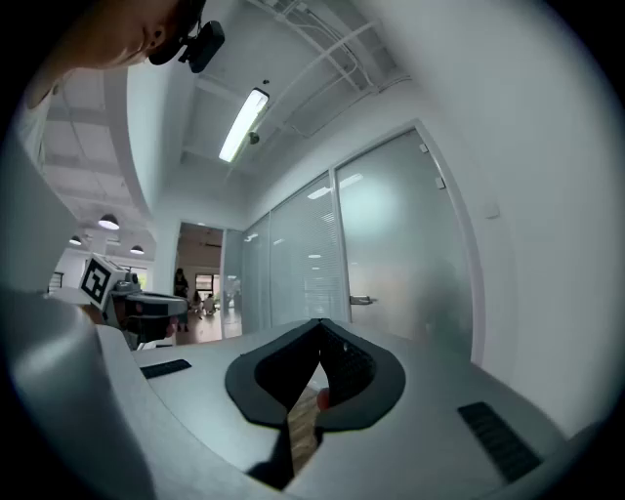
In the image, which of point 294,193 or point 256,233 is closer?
point 294,193

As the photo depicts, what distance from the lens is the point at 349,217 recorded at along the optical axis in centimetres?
122.6

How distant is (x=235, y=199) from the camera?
8.982 ft

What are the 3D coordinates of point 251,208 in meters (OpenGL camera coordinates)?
(-1.206, 0.726, -2.628)

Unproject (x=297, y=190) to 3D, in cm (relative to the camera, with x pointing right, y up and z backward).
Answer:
(-21.1, 66.9, -169.7)

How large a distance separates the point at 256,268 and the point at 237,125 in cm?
191.1

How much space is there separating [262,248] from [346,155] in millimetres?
1643

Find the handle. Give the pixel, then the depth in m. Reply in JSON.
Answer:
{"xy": [360, 302], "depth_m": 1.043}

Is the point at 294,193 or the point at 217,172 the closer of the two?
the point at 294,193

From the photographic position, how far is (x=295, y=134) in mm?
1930

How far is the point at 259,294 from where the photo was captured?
202.1 centimetres

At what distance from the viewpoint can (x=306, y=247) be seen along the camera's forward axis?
1.491 m

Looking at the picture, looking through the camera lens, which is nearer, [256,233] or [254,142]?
[254,142]

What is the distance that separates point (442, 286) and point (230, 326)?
2.946 metres

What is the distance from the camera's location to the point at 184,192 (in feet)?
6.613

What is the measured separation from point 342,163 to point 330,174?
6.12 inches

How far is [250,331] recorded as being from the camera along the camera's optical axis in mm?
2104

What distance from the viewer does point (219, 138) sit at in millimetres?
1755
